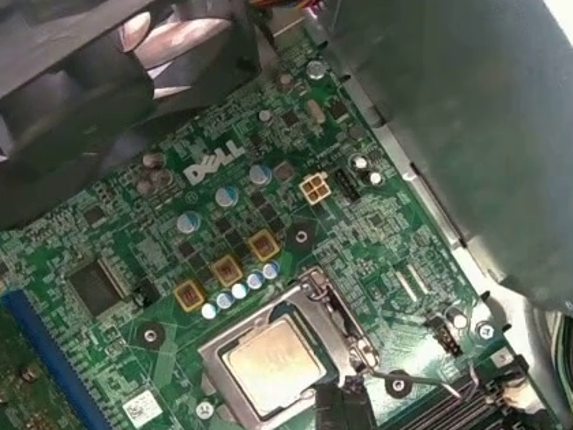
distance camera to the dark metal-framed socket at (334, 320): 23 cm.
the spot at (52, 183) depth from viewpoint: 17 cm.
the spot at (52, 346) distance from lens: 23 cm.
